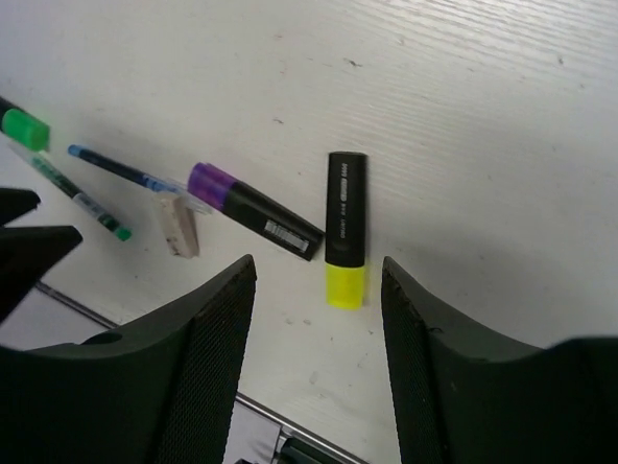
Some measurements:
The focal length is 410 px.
How far into the scene is the yellow-ended marker located at (347, 229), counting from the camera?
26.1 cm

L/R offset to the yellow-ended marker located at (347, 229) from the tips?
right: 1.4 cm

